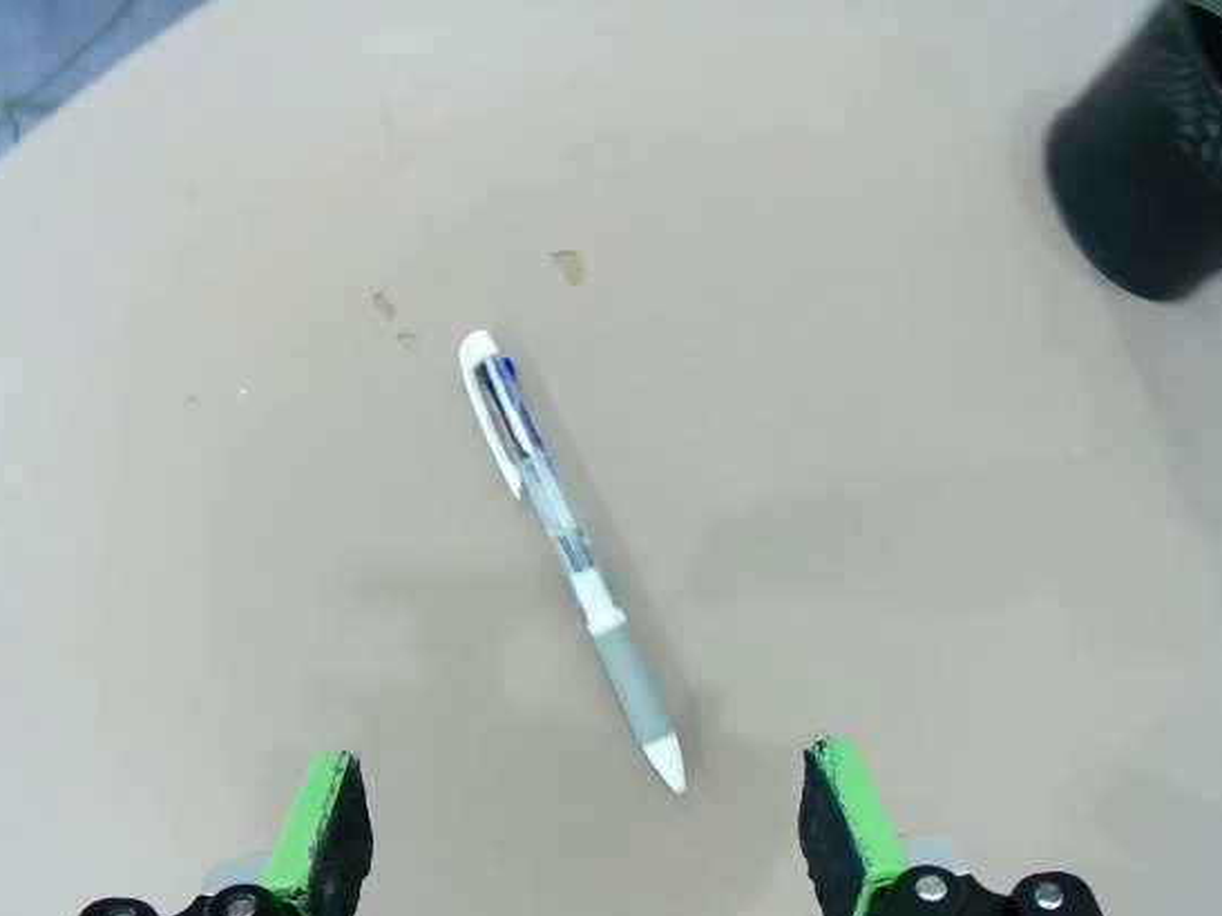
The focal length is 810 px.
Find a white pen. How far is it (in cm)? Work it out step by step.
Position in the image: (568, 539)
Endpoints: (470, 333), (671, 789)
Apparent span = sqrt((671 - 470)**2 + (789 - 333)**2) = 498 px
True span ~ 14.5 cm
Distance = focal length * true span / apparent span = 810 * 14.5 / 498 = 23.6 cm
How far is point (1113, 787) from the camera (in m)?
0.212
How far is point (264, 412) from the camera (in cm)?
24.0
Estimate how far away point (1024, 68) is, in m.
0.220
